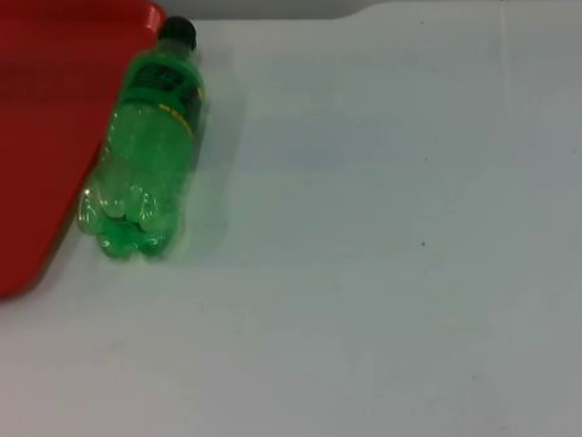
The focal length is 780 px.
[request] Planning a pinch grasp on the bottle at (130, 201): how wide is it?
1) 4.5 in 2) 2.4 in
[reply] 2
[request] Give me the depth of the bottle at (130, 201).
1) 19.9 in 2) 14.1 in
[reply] 1
